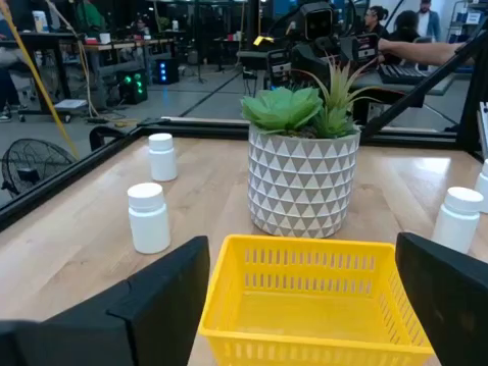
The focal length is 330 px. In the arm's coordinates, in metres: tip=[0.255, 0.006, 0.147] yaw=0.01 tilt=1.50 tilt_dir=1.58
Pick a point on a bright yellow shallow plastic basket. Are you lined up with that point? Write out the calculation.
Bright yellow shallow plastic basket: pixel (306, 307)
Where the gripper would land if lowered straight down: below the image
Gap right in the image: about 0.027 m
Gap up in the image: about 0.136 m
Image right, in the arm's axes = (cos(yaw), sin(yaw)) = (cos(0.01), sin(0.01)) = (1.000, 0.010)
Image up, in the arm's axes = (-sin(yaw), cos(yaw)) = (-0.010, 1.000)
Move = gap right * image right + gap up * image up = 0.027 * (1.000, 0.010) + 0.136 * (-0.010, 1.000) = (0.026, 0.136) m
Target = tip + move = (0.255, 0.006) + (0.026, 0.136) = (0.281, 0.142) m
Length of the move = sqrt(0.026^2 + 0.136^2) = 0.138 m
Lined up (within 0.02 m)? 0.138 >= 0.02, so no
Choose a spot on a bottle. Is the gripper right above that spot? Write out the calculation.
Bottle: pixel (456, 222)
Where the gripper would land if lowered straight down: below the image
Gap right in the image: about 0.194 m
Gap up in the image: about 0.219 m
Image right, in the arm's axes = (cos(yaw), sin(yaw)) = (cos(0.01), sin(0.01)) = (1.000, 0.010)
Image up, in the arm's axes = (-sin(yaw), cos(yaw)) = (-0.010, 1.000)
Move = gap right * image right + gap up * image up = 0.194 * (1.000, 0.010) + 0.219 * (-0.010, 1.000) = (0.192, 0.221) m
Target = tip + move = (0.255, 0.006) + (0.192, 0.221) = (0.447, 0.227) m
Length of the move = sqrt(0.192^2 + 0.221^2) = 0.293 m
Lined up (within 0.02 m)? 0.293 >= 0.02, so no
